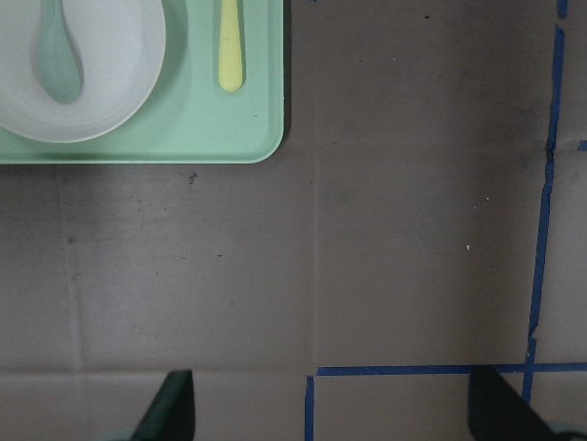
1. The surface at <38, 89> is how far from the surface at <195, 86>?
14.5 cm.
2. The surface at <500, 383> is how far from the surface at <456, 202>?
34.3 cm.
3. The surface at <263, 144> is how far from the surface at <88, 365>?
29.4 cm.
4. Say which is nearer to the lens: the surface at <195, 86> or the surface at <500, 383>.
The surface at <500, 383>.
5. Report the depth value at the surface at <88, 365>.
47.3 cm.
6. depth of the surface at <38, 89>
41.8 cm.
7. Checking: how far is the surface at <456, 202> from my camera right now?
45.2 cm.
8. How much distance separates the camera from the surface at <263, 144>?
43.6 cm.
